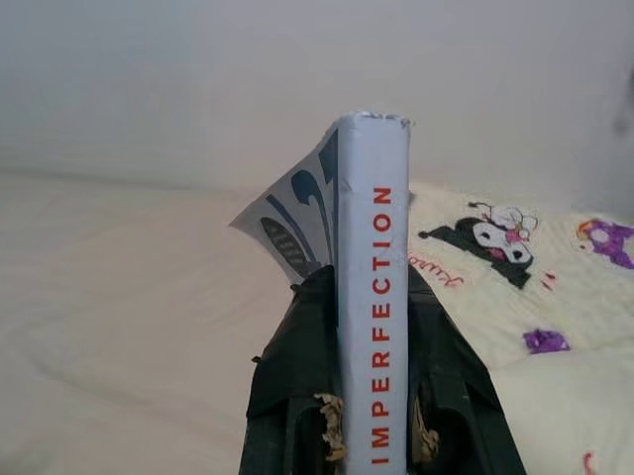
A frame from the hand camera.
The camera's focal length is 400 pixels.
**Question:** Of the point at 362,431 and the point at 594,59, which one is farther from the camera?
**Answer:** the point at 594,59

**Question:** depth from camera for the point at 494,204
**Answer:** 848 mm

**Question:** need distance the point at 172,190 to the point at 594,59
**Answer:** 954 mm

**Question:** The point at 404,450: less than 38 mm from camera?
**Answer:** no

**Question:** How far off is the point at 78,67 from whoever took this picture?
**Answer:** 872 mm

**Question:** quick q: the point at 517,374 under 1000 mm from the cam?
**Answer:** yes

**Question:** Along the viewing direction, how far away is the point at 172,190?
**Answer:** 963 mm

